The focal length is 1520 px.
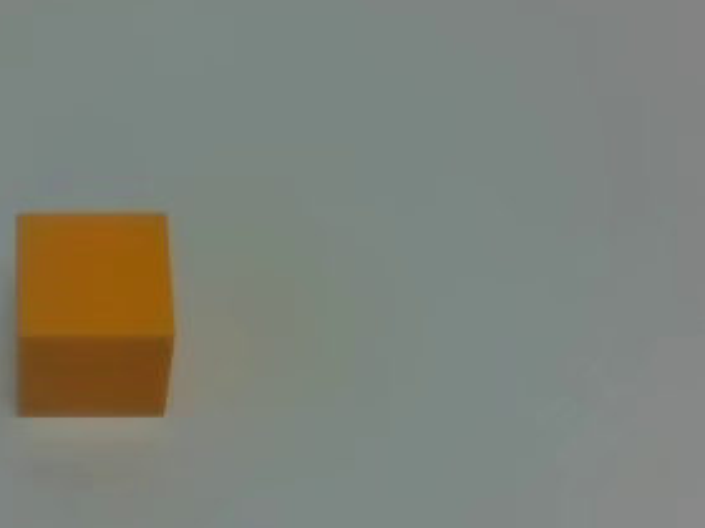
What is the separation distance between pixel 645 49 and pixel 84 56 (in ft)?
0.610

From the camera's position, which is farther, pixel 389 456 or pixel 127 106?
pixel 127 106

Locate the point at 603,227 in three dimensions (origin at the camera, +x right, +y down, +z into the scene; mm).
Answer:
(74, -11, 467)

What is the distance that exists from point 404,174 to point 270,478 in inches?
4.66

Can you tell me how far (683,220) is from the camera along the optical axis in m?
0.474

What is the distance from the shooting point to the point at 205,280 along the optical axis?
43.0 centimetres

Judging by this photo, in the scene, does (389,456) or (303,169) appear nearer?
(389,456)

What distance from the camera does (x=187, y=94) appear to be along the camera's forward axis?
0.475 metres

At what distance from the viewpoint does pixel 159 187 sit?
44.9 centimetres

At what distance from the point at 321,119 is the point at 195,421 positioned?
12.1cm

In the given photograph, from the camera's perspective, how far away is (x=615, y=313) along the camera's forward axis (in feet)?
1.464

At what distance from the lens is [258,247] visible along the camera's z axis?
44.0 centimetres

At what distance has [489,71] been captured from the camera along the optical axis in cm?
50.3

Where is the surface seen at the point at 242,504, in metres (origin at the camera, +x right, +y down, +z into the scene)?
(-0.028, 0.061, 0.385)

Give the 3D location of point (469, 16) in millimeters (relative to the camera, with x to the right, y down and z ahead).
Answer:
(39, -83, 519)

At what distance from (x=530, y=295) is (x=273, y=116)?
0.098 m

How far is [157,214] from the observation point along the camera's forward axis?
40.0 centimetres

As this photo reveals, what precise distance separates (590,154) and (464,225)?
53mm

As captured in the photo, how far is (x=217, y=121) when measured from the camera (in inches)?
18.47

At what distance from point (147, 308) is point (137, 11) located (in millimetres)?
148
